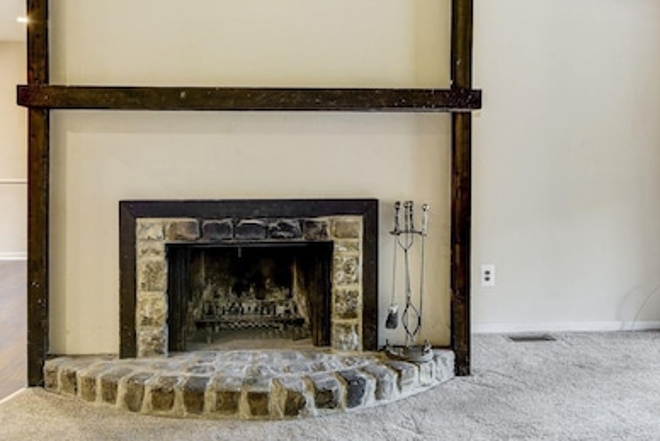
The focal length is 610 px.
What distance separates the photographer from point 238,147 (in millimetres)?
2951

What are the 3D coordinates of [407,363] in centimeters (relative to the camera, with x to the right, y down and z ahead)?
(34, 65, 283)

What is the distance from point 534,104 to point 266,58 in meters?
1.65

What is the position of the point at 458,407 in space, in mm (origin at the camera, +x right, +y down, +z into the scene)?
(531, 785, 2649)

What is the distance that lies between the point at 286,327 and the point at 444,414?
103cm

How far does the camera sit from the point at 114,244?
2.85 meters

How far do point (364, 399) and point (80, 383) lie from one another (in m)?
1.23

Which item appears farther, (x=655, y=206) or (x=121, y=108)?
(x=655, y=206)

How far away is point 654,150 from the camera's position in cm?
386

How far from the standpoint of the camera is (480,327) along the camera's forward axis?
369cm

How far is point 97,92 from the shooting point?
8.74ft

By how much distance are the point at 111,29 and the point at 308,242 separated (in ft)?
4.55

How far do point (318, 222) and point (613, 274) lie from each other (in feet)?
6.39

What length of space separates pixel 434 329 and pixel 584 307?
116cm

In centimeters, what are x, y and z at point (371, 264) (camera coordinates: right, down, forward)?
(20, 22, 305)

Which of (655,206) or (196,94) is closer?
(196,94)

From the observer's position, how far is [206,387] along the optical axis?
2.49 meters

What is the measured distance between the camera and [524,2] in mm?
3622

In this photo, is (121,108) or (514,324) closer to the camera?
(121,108)

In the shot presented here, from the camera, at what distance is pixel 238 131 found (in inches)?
116

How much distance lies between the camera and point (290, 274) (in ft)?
11.1
